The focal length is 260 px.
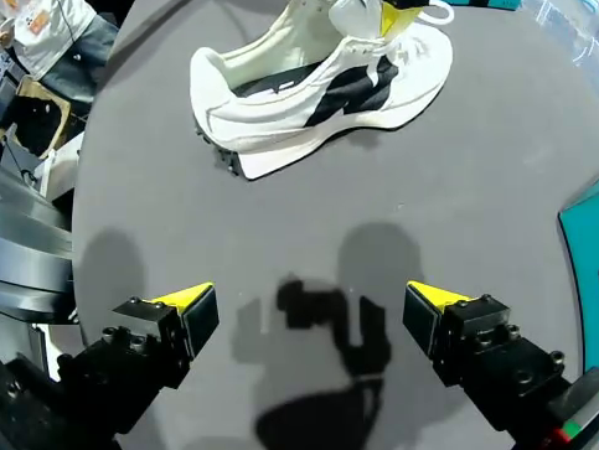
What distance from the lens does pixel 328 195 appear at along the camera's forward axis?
0.794 ft

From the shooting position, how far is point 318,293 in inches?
8.77

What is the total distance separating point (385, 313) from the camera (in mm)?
211

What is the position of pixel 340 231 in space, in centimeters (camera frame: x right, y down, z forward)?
(3.6, 0.6, 23.3)

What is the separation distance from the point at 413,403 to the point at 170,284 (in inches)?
10.26

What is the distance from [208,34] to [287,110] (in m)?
0.304

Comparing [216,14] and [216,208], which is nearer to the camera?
[216,208]

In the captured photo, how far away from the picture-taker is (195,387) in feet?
0.698

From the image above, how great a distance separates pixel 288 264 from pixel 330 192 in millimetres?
77

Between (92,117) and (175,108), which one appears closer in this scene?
(175,108)

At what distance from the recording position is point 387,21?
5.10 inches

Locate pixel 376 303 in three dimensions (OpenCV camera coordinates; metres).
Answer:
(0.065, 0.069, 0.214)

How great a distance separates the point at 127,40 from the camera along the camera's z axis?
0.380 metres

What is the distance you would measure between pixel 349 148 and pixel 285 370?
0.720 ft

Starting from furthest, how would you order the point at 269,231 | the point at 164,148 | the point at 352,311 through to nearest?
the point at 164,148, the point at 269,231, the point at 352,311

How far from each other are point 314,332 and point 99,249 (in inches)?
10.77

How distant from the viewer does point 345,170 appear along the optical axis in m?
0.245

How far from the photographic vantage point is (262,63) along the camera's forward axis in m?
0.209

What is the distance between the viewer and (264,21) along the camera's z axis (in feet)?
1.051

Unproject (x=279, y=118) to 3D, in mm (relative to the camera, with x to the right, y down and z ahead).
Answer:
(-16, -82, 191)

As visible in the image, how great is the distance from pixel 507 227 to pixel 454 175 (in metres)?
0.082

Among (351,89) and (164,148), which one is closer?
(351,89)

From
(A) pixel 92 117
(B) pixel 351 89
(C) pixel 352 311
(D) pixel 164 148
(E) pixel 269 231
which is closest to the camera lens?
(B) pixel 351 89
